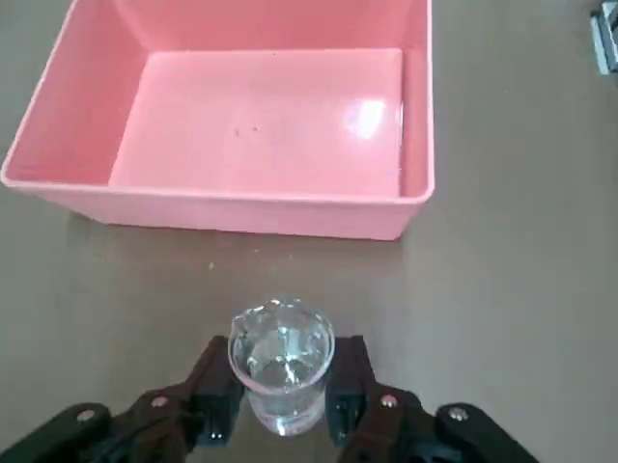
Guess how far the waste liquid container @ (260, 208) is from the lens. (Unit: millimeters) 275 mm
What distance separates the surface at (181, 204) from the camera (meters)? 0.278 m
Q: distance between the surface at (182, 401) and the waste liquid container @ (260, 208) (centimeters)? 18.4 cm
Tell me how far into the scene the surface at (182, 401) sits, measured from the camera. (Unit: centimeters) 10.2 cm
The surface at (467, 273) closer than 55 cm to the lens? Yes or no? yes
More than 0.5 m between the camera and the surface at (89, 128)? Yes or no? no
